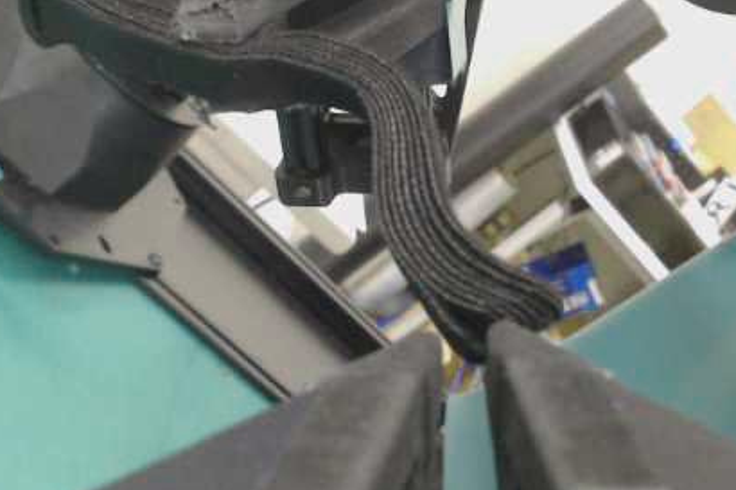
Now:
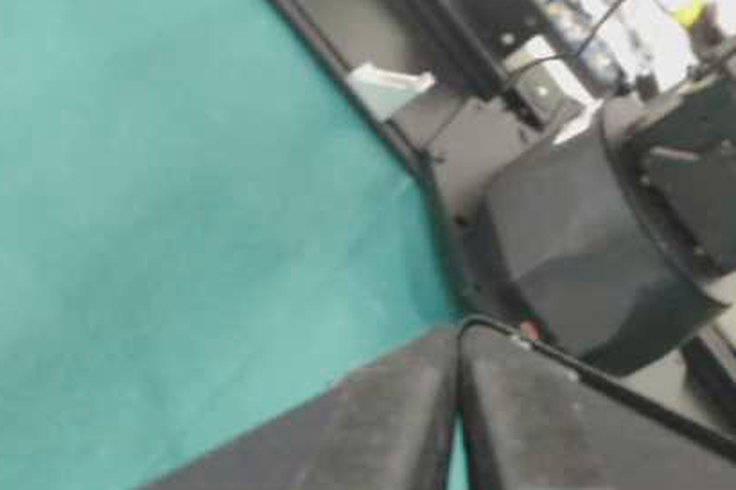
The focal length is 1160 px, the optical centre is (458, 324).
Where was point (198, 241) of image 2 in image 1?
out of view
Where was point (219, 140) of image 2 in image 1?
out of view
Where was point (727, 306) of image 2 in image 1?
[193, 128]
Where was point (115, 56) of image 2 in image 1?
out of view
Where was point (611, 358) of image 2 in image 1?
[87, 189]
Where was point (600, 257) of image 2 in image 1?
[52, 91]
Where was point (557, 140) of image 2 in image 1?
out of view
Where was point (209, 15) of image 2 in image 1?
out of view
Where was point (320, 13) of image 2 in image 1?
out of view
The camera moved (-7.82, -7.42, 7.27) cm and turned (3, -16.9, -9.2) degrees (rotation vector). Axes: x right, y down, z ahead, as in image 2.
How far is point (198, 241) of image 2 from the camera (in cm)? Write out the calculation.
Same point in image 1: out of view, so can't triangulate
Depth ≈ 44.4 cm
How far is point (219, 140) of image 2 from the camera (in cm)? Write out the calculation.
Same point in image 1: out of view, so can't triangulate
Depth ≈ 48.7 cm
